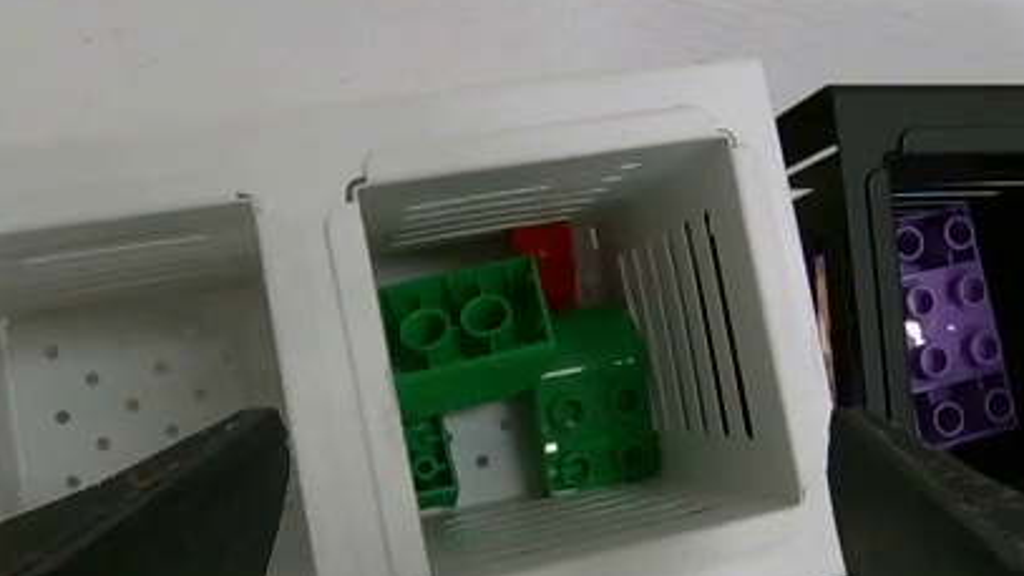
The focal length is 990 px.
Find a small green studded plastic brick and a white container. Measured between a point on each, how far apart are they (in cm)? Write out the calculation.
Small green studded plastic brick: pixel (595, 421), depth ~ 27.1 cm
White container: pixel (8, 323), depth ~ 25.5 cm
Offset in the image plane ~ 15.5 cm
Depth offset = 27.1 - 25.5 = 1.6 cm
Straight-line distance = sqrt(offset in the image plane**2 + depth offset**2) = sqrt(15.5**2 + 1.6**2) = 15.6 cm
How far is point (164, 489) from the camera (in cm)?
11.0
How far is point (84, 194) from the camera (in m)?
0.17
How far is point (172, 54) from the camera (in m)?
0.29
